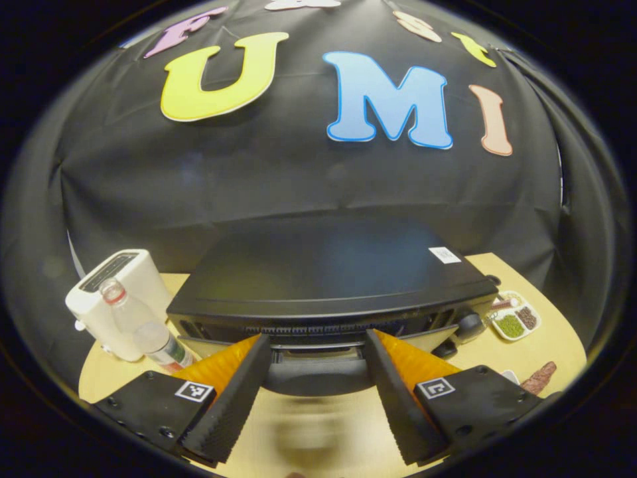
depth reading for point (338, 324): 157 millimeters
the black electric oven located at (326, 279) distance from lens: 203 millimeters
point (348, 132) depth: 409 millimeters
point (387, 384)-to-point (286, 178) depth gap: 369 millimeters
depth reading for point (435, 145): 431 millimeters
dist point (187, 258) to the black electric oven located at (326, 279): 497 millimeters
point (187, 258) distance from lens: 522 millimeters
